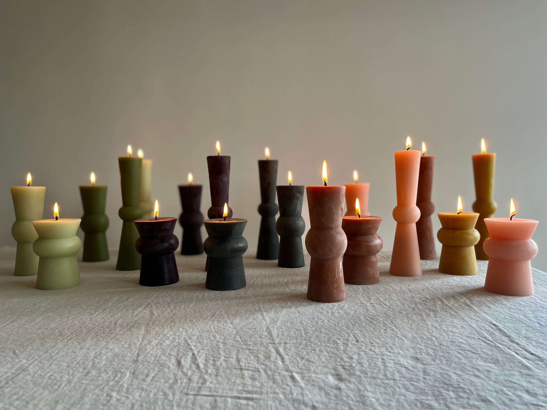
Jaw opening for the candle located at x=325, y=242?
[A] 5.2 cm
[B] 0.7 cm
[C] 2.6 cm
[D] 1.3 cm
A
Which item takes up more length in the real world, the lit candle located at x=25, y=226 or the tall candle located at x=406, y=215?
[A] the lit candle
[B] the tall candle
B
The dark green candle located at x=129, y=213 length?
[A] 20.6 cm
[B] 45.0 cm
A
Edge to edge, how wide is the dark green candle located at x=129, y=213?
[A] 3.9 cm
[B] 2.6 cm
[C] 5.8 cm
A
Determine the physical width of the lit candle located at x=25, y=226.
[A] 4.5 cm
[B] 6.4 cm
A
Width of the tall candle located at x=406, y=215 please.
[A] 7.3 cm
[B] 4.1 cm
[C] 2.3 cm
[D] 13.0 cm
B
